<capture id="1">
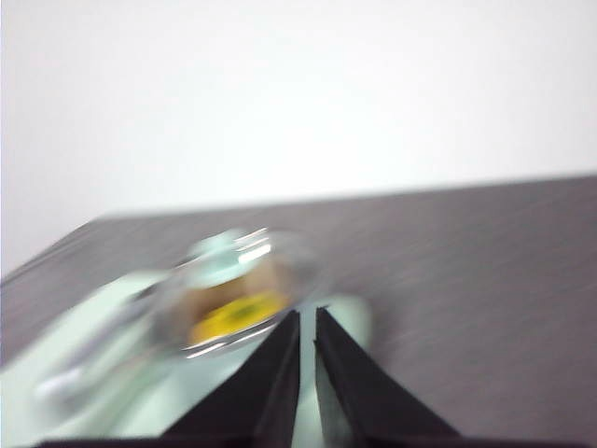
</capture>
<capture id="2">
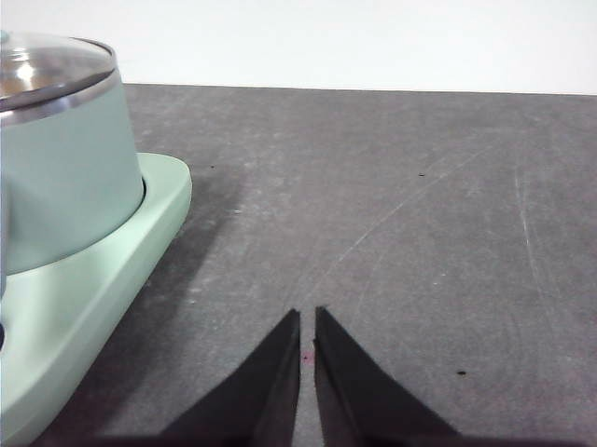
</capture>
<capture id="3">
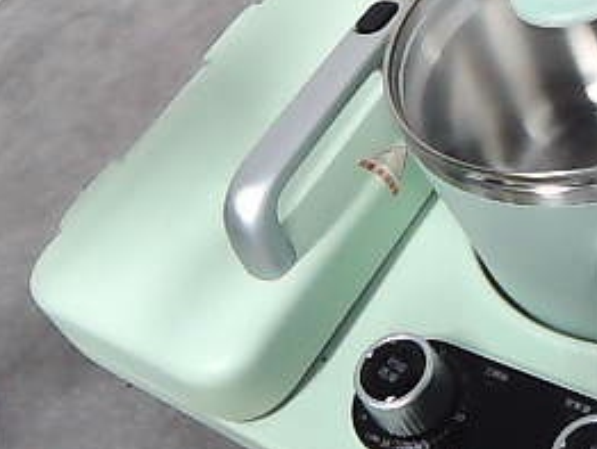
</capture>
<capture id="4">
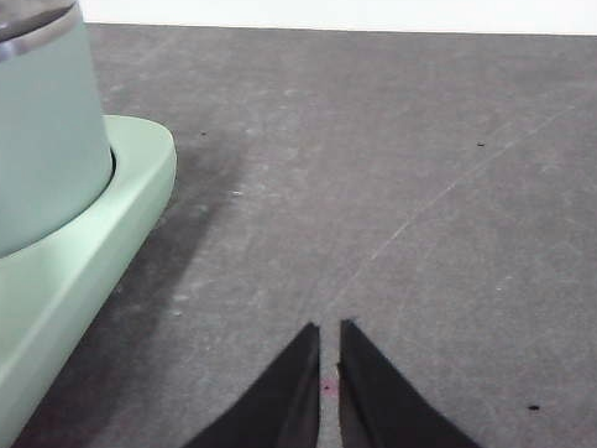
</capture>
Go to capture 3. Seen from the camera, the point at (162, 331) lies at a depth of 0.435 meters.
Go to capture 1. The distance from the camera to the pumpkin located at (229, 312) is 0.396 meters.
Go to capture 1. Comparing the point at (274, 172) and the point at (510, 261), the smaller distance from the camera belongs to the point at (510, 261).
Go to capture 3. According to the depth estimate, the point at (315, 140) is 0.423 meters from the camera.
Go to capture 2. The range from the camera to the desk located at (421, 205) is 0.395 meters.
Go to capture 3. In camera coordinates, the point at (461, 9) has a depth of 0.392 meters.
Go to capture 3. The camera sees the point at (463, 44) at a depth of 0.392 meters.
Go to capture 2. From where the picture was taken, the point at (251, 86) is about 0.696 meters away.
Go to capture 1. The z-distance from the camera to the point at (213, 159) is 0.896 meters.
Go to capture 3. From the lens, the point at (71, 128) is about 0.753 meters away.
